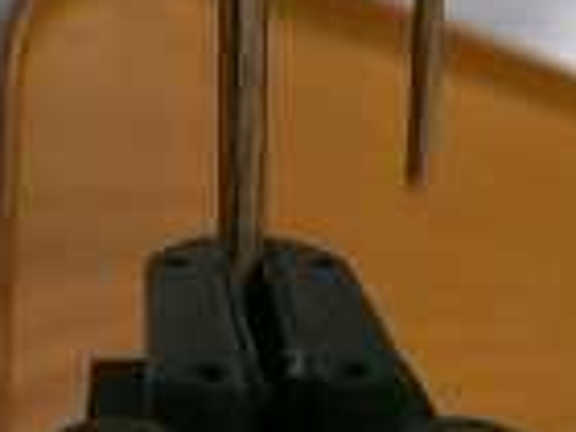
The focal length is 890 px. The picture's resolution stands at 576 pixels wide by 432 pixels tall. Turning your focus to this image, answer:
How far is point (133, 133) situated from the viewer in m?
0.157

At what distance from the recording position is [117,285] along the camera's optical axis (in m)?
0.153

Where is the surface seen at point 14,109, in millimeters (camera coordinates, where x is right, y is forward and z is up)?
(-43, 137, 17)

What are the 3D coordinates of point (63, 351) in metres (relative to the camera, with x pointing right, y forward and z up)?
(-0.037, 0.143, -0.022)

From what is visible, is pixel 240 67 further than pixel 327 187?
No

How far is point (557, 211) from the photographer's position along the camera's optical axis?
0.845 ft

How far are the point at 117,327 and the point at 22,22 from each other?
0.173ft

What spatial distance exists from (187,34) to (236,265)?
0.255ft

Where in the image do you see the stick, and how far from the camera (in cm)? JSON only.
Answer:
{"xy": [244, 72], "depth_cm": 9.7}

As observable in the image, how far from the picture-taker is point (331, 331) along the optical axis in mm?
87

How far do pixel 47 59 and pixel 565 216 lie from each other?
165mm

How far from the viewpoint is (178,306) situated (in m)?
0.090

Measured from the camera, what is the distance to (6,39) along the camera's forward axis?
0.447 feet

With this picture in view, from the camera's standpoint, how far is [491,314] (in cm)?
23.2

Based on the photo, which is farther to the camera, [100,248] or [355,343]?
[100,248]

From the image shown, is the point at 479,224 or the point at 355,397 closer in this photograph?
the point at 355,397

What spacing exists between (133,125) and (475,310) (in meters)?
0.109

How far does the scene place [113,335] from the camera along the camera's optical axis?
0.496 feet
